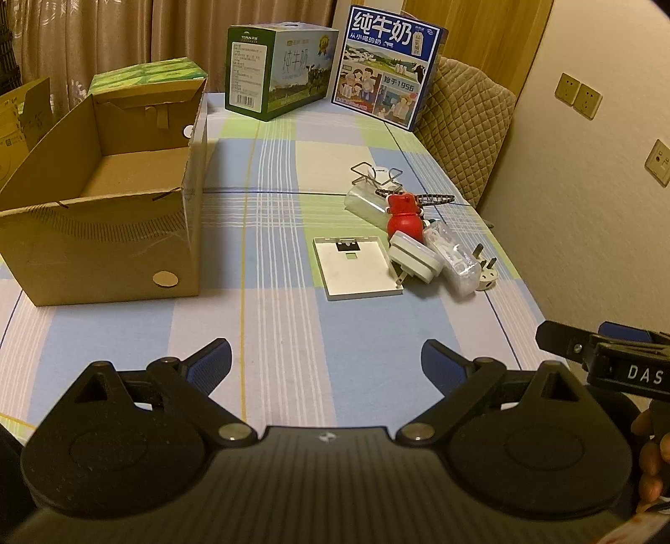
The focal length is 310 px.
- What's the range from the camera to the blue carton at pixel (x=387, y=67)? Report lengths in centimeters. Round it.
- 61 centimeters
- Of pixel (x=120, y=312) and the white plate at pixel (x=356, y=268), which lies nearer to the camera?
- pixel (x=120, y=312)
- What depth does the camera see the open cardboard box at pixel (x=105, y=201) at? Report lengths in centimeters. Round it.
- 18 centimeters
